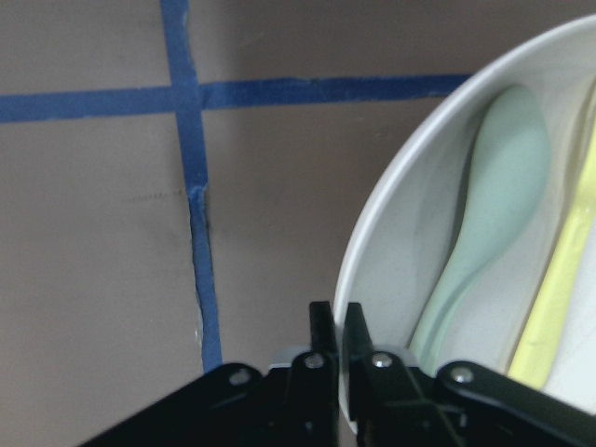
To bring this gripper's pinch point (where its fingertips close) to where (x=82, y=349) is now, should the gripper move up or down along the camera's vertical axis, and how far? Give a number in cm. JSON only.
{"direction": "down", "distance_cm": 2.3}

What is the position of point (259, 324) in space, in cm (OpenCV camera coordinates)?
(-2.4, 5.2, 22.2)

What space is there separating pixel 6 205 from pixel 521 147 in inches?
7.76

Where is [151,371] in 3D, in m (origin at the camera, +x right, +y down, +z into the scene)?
(-0.078, 0.076, 0.221)

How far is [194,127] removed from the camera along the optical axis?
177 millimetres

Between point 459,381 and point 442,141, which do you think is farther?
point 442,141

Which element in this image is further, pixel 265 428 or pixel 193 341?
pixel 193 341

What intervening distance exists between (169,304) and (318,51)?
133 mm

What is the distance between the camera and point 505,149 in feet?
0.487

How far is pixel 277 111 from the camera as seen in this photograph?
181 millimetres

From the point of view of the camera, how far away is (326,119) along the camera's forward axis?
0.610 ft

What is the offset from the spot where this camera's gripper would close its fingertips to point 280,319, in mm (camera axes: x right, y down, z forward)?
(-24, 12, 65)

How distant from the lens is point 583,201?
6.39 inches

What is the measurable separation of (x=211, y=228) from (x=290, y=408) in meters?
0.122

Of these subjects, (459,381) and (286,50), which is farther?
(286,50)

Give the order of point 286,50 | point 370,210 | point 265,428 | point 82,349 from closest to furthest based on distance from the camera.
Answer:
point 265,428, point 370,210, point 286,50, point 82,349

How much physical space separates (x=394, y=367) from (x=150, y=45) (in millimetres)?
140

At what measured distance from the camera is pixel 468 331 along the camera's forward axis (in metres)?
0.179

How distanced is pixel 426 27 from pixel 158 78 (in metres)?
0.110

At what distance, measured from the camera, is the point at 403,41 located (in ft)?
0.587

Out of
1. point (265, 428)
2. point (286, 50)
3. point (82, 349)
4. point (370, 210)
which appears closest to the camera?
point (265, 428)

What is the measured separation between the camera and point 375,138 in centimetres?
19.3

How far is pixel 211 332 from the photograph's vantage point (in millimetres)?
219

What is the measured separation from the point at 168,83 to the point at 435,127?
102 mm

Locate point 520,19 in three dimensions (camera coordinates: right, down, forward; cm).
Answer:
(9.1, -8.6, 18.4)

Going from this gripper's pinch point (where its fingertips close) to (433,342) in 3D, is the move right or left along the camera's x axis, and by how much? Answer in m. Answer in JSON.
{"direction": "right", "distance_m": 0.040}

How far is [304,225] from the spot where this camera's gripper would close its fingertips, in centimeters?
6.0
